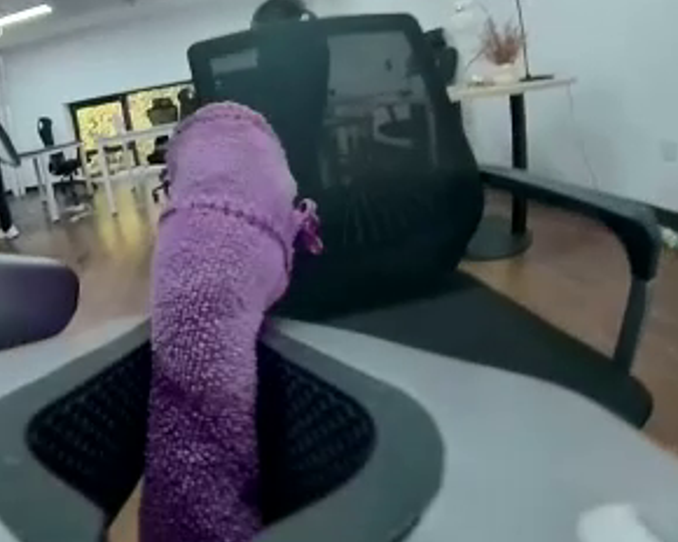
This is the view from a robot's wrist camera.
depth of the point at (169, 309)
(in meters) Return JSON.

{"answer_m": 0.080}

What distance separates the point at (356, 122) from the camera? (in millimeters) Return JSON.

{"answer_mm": 599}

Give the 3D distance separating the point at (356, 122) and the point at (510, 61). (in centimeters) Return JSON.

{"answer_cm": 114.0}

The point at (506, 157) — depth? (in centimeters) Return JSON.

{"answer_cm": 261.1}

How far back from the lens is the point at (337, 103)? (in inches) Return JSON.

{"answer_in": 23.1}

